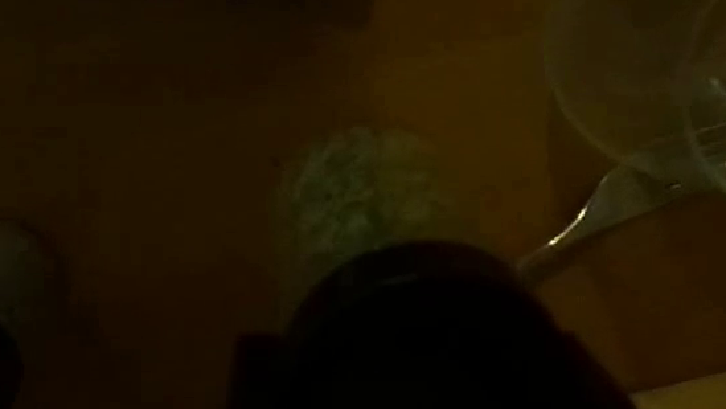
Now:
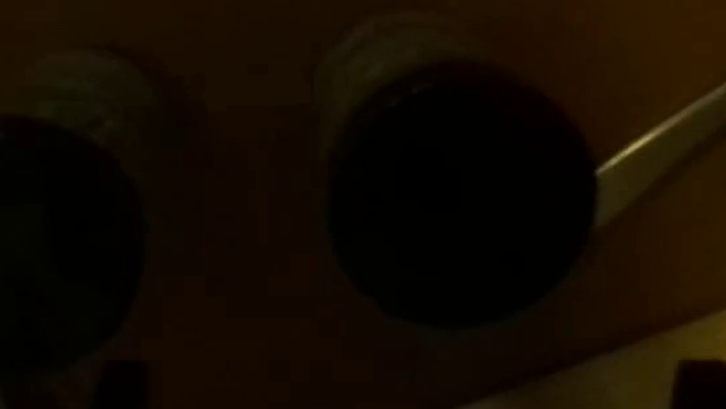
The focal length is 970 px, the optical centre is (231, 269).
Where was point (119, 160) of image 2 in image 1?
[10, 331]
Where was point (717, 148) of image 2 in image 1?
hidden
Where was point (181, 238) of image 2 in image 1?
[54, 352]
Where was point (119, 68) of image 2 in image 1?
[26, 241]
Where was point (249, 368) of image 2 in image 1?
out of view
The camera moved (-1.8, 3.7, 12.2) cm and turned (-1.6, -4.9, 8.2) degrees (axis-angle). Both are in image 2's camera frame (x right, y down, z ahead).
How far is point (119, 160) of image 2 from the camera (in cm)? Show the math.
Match in image 1: (10, 331)
Lens distortion: small
With the camera's turn undone = (10, 331) rotated by (1.6, 4.9, -8.2) degrees = (105, 328)
Disparity in y = 328 − 160 = 168 px
Pixels from centre = 328 − 269 = 59 px
Depth = (focal length × move down − pixels from centre × move ahead) ÷ disparity = (970 × 3.7 − 59 × 12.2) ÷ 168 = (3589 − 719.8) ÷ 168 = 2869.2 ÷ 168 = 17.1 cm
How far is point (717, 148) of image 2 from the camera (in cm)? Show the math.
Match in image 1: hidden, so can't triangulate
Depth by eye ≈ 24.9 cm
